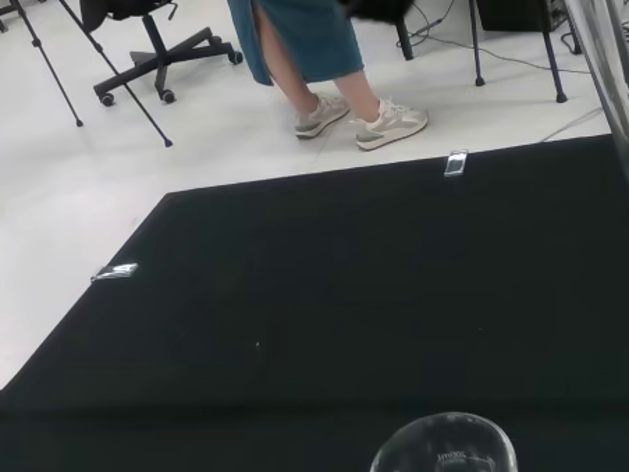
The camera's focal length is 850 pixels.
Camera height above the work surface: 40.6 centimeters.
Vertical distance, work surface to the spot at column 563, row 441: 0.0 centimeters.
